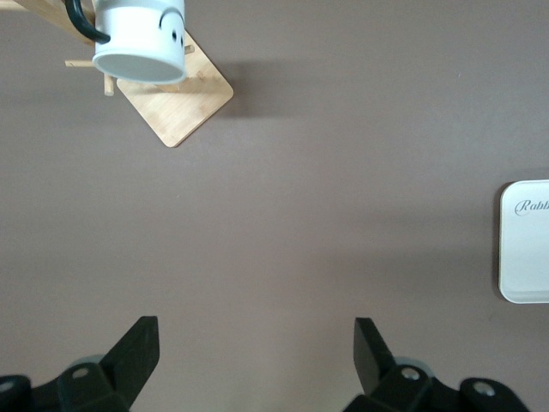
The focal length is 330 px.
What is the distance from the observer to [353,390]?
25.30 inches

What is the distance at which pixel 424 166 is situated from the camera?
589mm

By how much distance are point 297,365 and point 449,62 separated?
2.028 feet

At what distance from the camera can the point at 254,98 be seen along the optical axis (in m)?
0.598

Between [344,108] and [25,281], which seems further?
[25,281]

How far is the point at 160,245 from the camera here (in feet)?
2.100

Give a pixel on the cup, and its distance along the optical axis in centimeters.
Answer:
(141, 39), 31.8 centimeters

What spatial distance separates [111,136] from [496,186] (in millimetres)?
708

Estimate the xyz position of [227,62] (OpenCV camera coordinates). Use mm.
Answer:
(-89, -265, 595)

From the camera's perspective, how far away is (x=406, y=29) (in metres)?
0.567

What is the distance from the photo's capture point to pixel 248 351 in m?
0.650

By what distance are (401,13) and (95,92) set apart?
56.7cm

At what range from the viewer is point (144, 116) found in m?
0.607

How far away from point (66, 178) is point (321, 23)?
1.827ft

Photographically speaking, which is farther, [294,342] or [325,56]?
[294,342]

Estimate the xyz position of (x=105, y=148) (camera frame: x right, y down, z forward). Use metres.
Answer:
(-0.327, -0.115, 0.628)

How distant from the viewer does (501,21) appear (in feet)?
1.820

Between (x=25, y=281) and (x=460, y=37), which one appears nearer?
(x=460, y=37)
